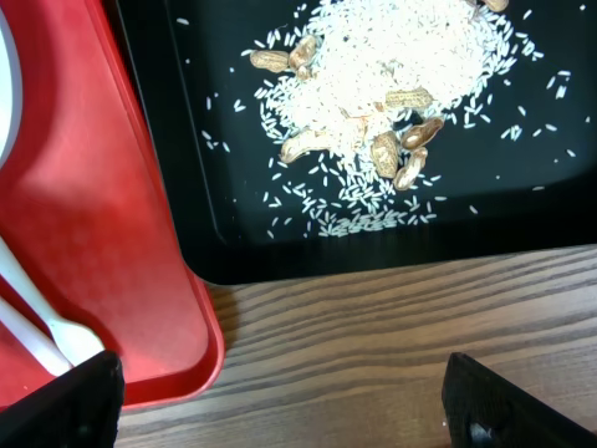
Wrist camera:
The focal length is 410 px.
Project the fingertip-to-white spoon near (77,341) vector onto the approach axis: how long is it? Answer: The axial distance from the jaws to the white spoon near (77,341) is 15.7 cm.
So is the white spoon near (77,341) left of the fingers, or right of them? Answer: To reach the white spoon near (77,341), the hand has to go left.
